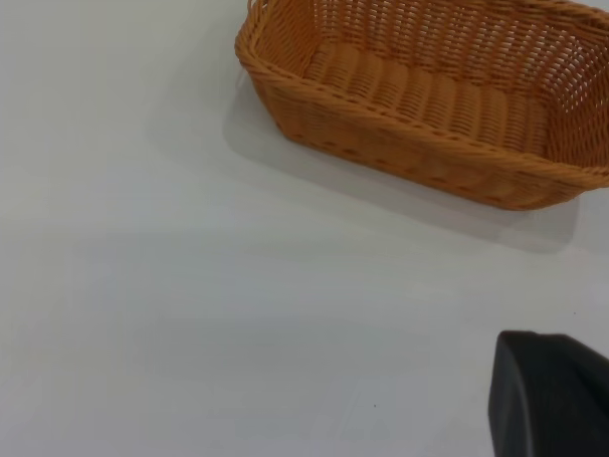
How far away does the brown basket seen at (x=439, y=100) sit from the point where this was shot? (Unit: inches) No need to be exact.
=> Around 22 in.
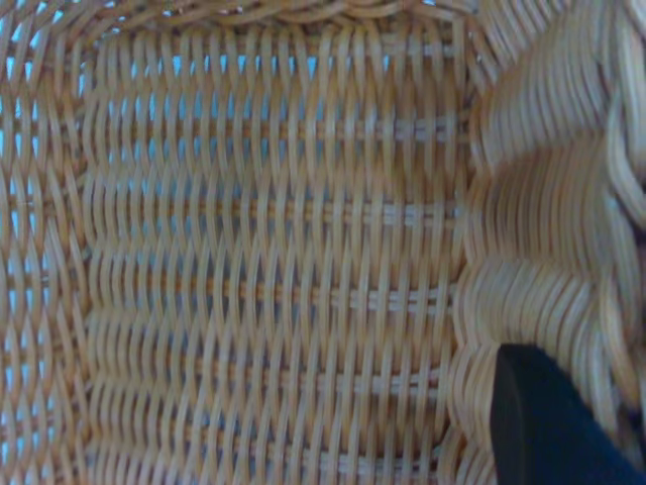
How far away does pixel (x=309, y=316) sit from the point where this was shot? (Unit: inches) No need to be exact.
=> Around 8 in.
